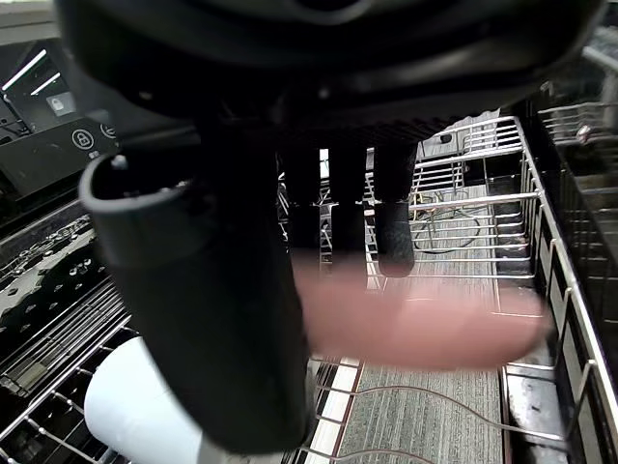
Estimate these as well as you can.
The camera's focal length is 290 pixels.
Question: How far would I have to move to get from the spot at pixel x=232, y=343 to the spot at pixel x=298, y=316 in a straight line in mm? Tell me briefly.
Answer: It comes to 20 mm.

Question: i need the depth for the plate at pixel x=425, y=324
Measure in mm. Tell me briefly.
Answer: 85 mm, roughly.

Question: Which one is farther, camera-wise: the spot at pixel x=311, y=59 or the spot at pixel x=298, y=316? Tell me briefly.
Answer: The spot at pixel x=298, y=316, it's more distant.

Question: So how far is the spot at pixel x=132, y=130 from the plate at pixel x=425, y=324 in mm? Tell me briefly.
Answer: Around 86 mm, point to point.

Question: Tell me which of the spot at pixel x=496, y=353 and the spot at pixel x=132, y=130 sits nearer to the lens. Tell me briefly.
Answer: The spot at pixel x=132, y=130 is the nearer one.

